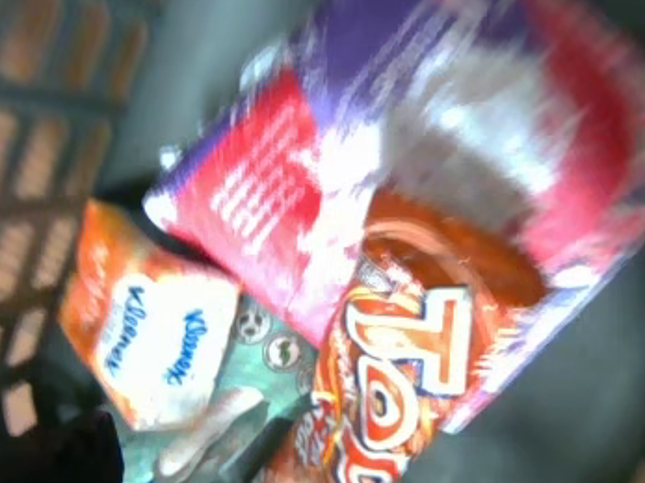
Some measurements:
Operator: Estimate the distance from the camera to pixel (93, 194).
[A] 145 mm [B] 231 mm [C] 587 mm [D] 368 mm
Robot: B
Operator: For pixel (523, 62) and pixel (188, 177), whose distance to the camera is larger?
[A] pixel (523, 62) [B] pixel (188, 177)
Robot: B
Operator: Can you tell how far pixel (547, 177) is from the camera?
[A] 106 mm [B] 67 mm [C] 167 mm
Robot: C
Operator: How far does the camera sit from pixel (419, 210)?
[A] 96 mm [B] 59 mm [C] 155 mm [D] 36 mm
Robot: C
Operator: Determine whether pixel (577, 97) is located at a distance greater than 200 mm from the camera.
[A] Yes [B] No
Robot: B
Operator: Could you estimate how far pixel (307, 127) is from the camera?
[A] 109 mm [B] 176 mm
Robot: B
